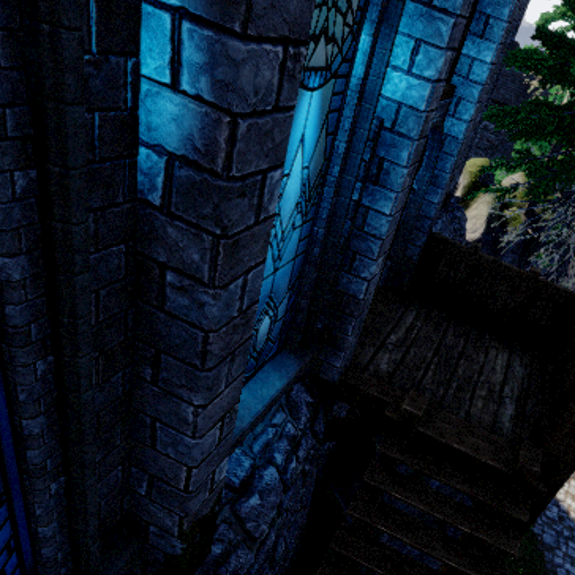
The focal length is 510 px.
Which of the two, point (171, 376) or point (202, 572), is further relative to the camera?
point (202, 572)

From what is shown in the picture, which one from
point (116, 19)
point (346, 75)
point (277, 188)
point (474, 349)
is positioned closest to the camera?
point (116, 19)

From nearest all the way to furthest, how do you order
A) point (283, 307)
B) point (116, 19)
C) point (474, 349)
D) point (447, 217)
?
point (116, 19)
point (283, 307)
point (474, 349)
point (447, 217)

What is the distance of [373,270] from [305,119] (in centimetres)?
203

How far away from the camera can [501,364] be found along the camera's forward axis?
718cm

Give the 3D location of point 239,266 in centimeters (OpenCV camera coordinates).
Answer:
(-20, -8, 241)

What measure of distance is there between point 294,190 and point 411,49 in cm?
163

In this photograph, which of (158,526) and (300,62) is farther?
(158,526)

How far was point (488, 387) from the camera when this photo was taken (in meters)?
6.59

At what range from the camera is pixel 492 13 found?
6563mm

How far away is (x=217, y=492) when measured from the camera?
346 centimetres

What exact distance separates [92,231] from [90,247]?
66 mm

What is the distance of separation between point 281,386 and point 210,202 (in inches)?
121

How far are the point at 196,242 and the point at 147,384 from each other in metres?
0.95

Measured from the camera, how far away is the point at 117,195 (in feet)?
7.33

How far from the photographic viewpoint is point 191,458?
2.89 metres

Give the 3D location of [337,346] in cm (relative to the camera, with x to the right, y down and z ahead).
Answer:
(60, 71, 582)

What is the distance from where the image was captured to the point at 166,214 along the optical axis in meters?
2.30

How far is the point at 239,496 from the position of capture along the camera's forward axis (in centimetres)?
460

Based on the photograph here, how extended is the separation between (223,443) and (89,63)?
2.13 meters

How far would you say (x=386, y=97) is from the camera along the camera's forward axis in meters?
4.62

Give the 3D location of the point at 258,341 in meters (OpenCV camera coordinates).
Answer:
(-0.23, 0.51, 4.55)

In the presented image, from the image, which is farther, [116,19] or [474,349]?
[474,349]
